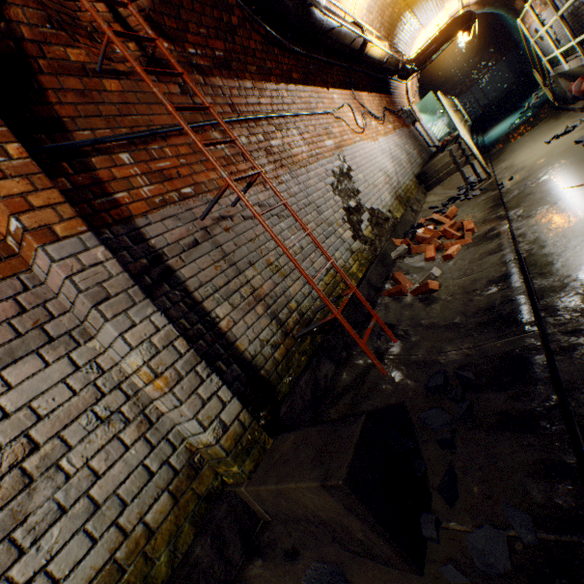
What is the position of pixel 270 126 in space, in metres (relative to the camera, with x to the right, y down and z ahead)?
(-0.27, -2.11, 3.98)

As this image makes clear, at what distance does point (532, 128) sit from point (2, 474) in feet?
37.6

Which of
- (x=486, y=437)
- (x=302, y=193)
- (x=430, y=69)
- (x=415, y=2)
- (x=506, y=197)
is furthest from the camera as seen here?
(x=430, y=69)

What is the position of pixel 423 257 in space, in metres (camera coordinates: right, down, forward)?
(1.81, -0.48, 4.27)

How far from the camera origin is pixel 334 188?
4.49 metres

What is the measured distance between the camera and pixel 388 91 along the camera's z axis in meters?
10.3

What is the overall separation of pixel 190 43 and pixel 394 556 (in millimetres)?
4222

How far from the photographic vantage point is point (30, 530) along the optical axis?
46.9 inches

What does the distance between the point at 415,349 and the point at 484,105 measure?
22.3m

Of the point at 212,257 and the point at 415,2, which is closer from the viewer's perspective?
the point at 212,257

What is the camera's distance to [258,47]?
407 centimetres

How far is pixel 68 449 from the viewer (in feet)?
4.50

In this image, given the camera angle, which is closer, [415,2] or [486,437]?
[486,437]

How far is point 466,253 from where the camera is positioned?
3.75m

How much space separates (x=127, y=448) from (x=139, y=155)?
202 cm

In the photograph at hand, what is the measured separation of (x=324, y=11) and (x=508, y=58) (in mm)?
19730

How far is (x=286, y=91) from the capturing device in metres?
4.60

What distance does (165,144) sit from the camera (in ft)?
8.48

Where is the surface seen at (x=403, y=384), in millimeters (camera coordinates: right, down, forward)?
(806, 674, 2237)

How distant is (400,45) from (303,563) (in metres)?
13.8

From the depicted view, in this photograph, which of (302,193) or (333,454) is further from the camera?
(302,193)

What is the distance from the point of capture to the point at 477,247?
147 inches

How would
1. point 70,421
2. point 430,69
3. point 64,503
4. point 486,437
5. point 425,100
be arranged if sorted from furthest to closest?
point 430,69 > point 425,100 > point 486,437 > point 70,421 > point 64,503
